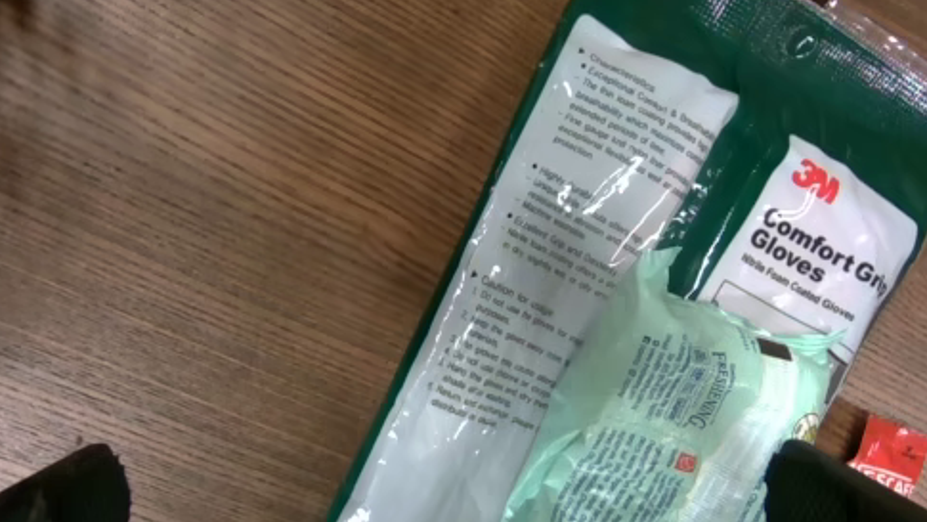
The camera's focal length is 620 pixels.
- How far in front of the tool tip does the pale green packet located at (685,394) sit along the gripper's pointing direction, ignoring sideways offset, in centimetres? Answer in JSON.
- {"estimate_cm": 5.0}
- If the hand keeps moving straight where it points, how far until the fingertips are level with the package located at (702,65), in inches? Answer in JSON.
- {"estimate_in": 4.6}
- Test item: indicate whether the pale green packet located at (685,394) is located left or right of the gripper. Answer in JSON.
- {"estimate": "right"}
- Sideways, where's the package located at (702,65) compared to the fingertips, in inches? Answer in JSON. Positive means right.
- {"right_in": 2.9}
